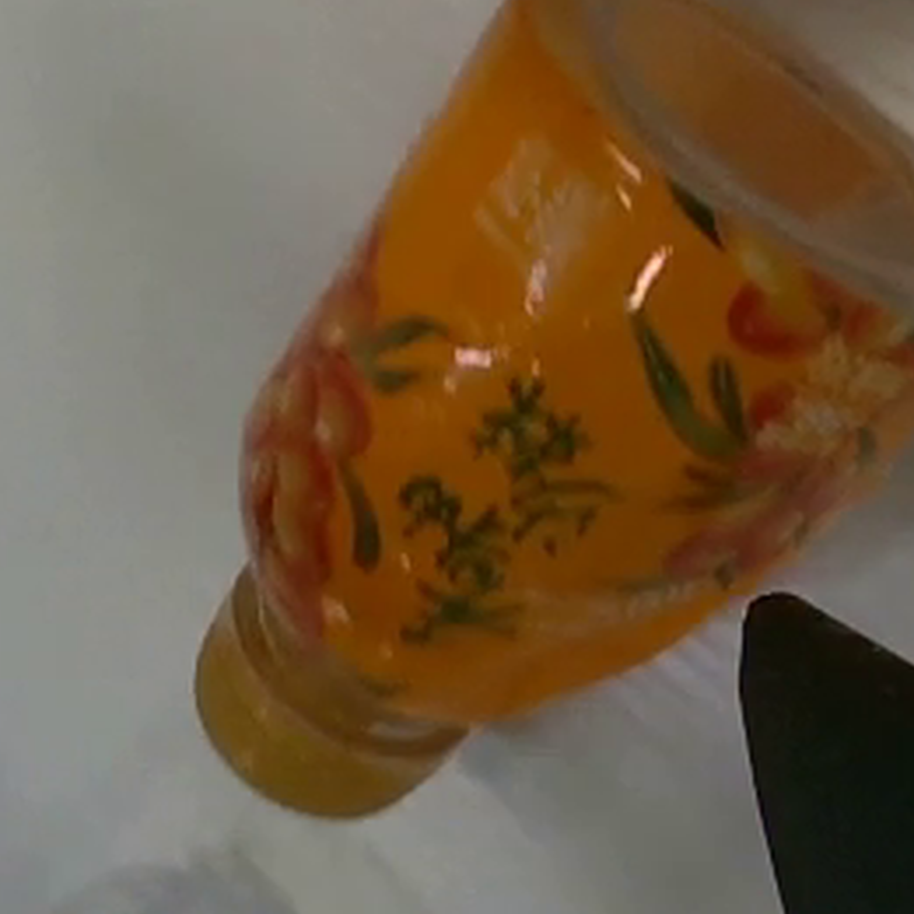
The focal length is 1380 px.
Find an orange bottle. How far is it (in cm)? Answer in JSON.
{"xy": [656, 299], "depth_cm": 13.0}
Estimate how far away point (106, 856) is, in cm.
28.3
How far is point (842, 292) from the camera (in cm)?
12.7
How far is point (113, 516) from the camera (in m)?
0.265
